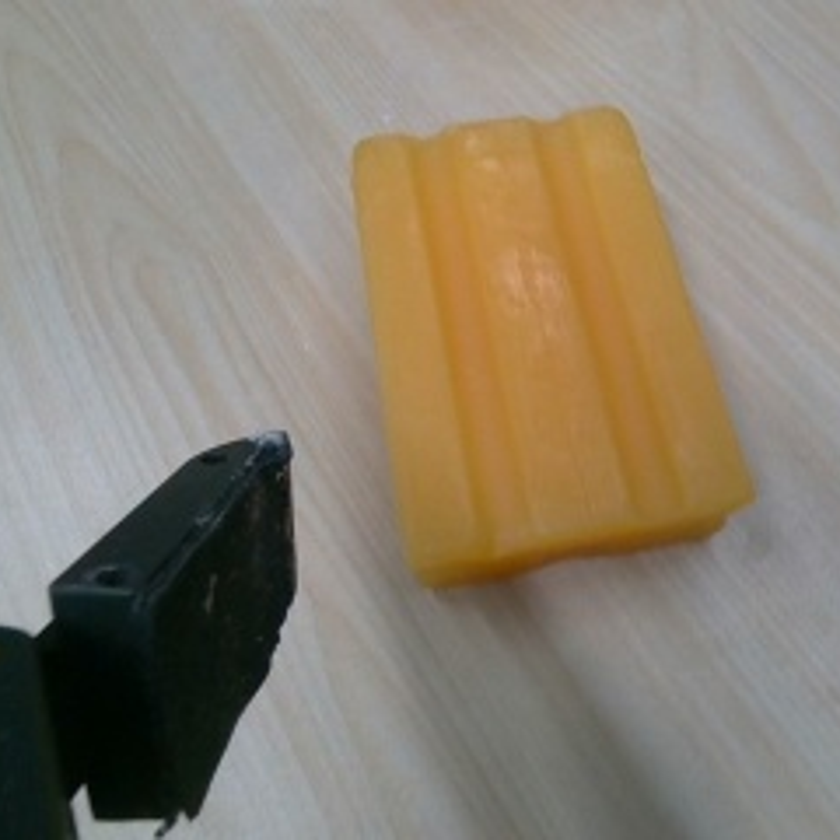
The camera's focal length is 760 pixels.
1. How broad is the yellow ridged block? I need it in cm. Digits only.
6.8
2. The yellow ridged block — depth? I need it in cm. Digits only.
15.4
